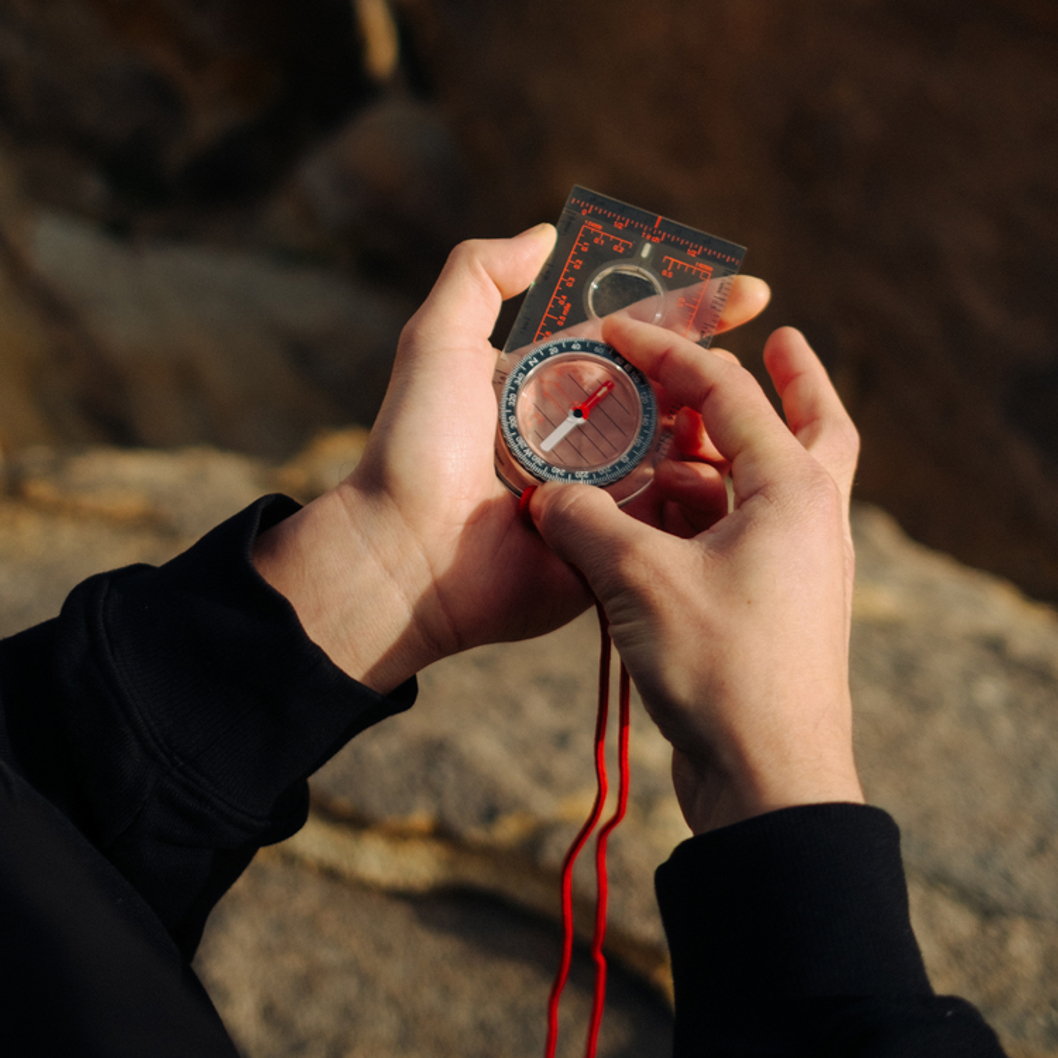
[INFO] the compass located at x=579, y=419 depth value (mm): 404
[INFO] the baseplate compass located at x=588, y=374 to the compass located at x=579, y=419 dist (mm): 15
[INFO] straight-line distance the surface at x=425, y=404 to the surface at x=786, y=566 (mm): 125
[INFO] the baseplate compass located at x=588, y=374 camera range (mm): 406
[INFO] Distance (the surface at x=469, y=907, the surface at x=614, y=401) (mm): 187
[INFO] camera depth of the surface at x=425, y=404 (mm): 377
[INFO] the surface at x=469, y=907 depth (mm): 448
